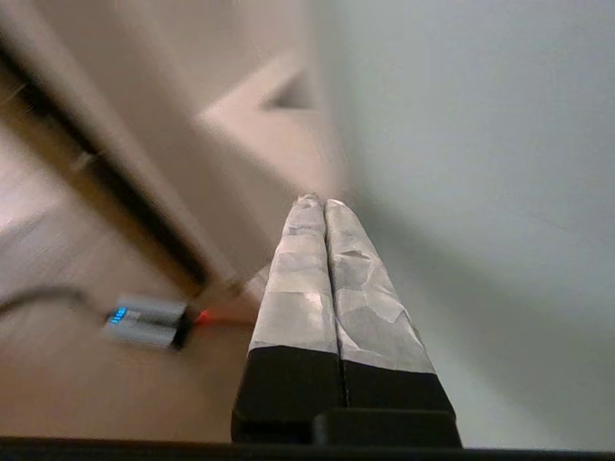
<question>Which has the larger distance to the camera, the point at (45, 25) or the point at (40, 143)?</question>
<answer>The point at (40, 143)</answer>
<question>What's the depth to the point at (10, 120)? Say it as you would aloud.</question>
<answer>Fifty-nine centimetres</answer>
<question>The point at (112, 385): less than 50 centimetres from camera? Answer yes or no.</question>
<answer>No</answer>
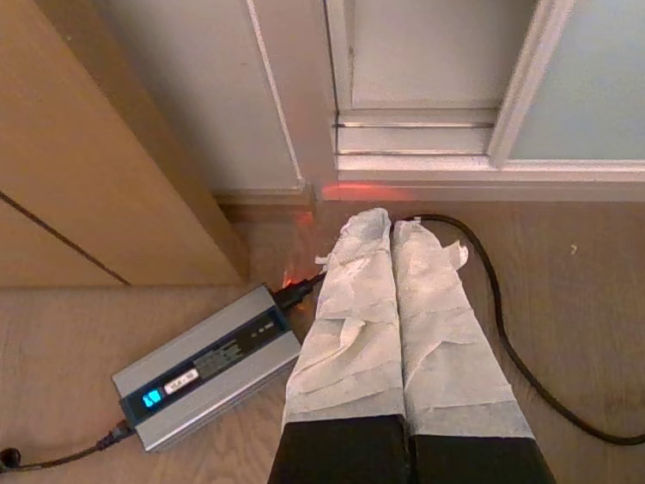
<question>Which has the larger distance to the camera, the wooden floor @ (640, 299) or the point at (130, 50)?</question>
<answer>The wooden floor @ (640, 299)</answer>
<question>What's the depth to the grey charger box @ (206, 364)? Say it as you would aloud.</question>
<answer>Sixty-seven centimetres</answer>
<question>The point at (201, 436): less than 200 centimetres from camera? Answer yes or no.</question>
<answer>Yes</answer>
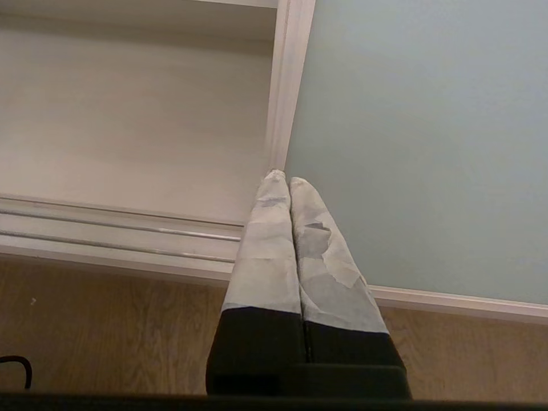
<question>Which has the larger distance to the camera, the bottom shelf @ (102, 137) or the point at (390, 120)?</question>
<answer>The bottom shelf @ (102, 137)</answer>
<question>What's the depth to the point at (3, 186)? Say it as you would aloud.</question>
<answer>Sixty-eight centimetres</answer>
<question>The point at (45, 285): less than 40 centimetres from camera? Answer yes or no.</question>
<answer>No</answer>
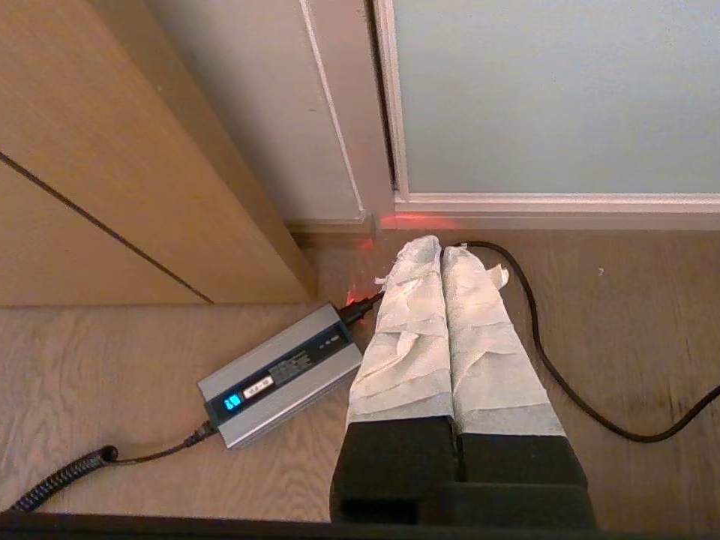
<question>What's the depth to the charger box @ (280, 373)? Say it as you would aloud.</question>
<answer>Sixty-eight centimetres</answer>
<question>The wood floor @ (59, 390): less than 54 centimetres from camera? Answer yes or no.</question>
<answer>No</answer>
